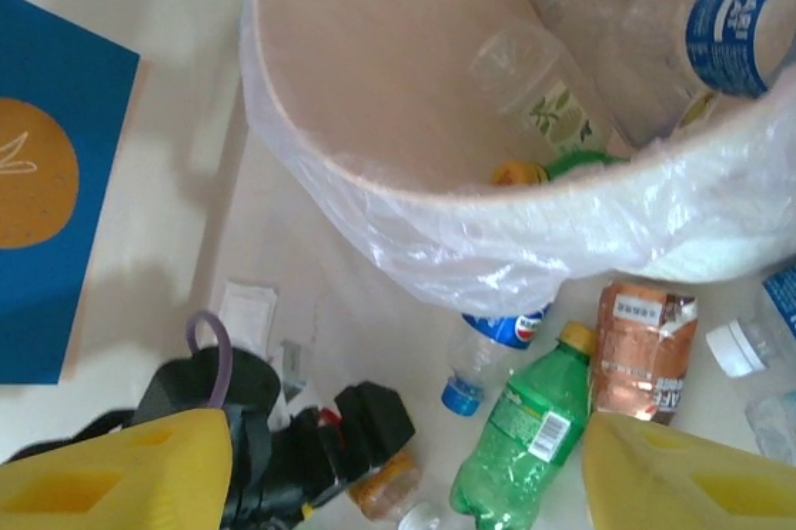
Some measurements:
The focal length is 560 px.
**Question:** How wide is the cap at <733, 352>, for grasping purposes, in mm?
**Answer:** That'd be about 20 millimeters.

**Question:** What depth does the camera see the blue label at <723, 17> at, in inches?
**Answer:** 9.3 inches or so.

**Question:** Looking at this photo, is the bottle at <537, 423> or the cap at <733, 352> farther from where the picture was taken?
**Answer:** The bottle is further.

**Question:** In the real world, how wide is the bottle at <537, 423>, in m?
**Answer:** Around 0.057 meters across.

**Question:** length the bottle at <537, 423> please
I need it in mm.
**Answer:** It measures roughly 158 millimeters.

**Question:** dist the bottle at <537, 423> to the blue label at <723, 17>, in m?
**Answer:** The distance is about 0.264 meters.

